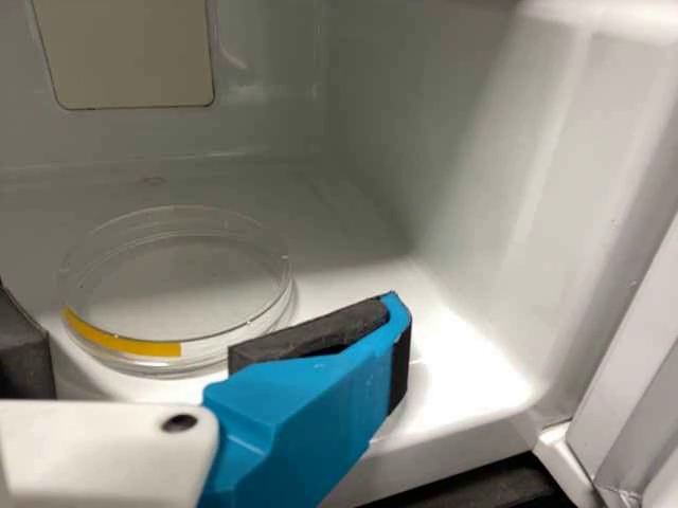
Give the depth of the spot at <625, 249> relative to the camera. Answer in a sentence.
The spot at <625, 249> appears at a camera distance of 14.0 cm.
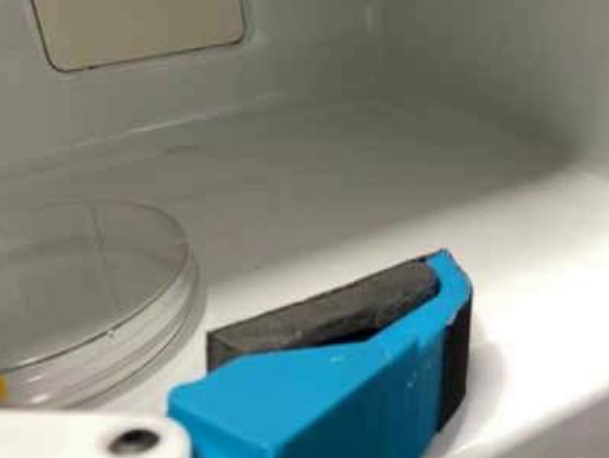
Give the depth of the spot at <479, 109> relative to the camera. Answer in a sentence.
The spot at <479, 109> appears at a camera distance of 31.5 cm.
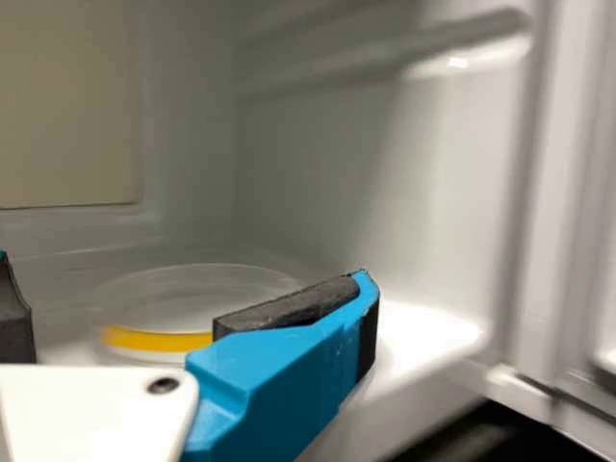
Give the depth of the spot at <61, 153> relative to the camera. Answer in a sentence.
The spot at <61, 153> appears at a camera distance of 29.1 cm.
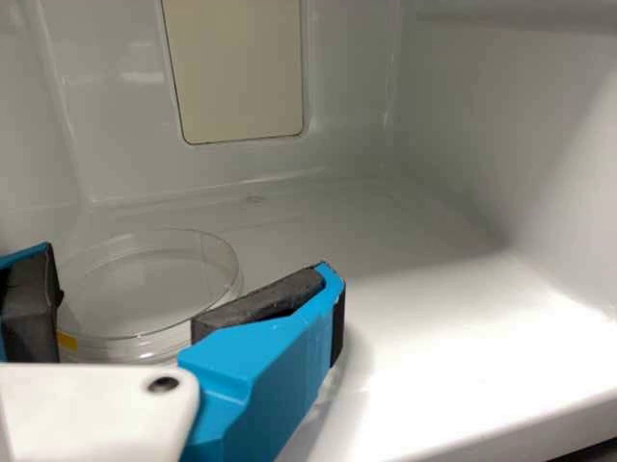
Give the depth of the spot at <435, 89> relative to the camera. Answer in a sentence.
The spot at <435, 89> appears at a camera distance of 31.7 cm.
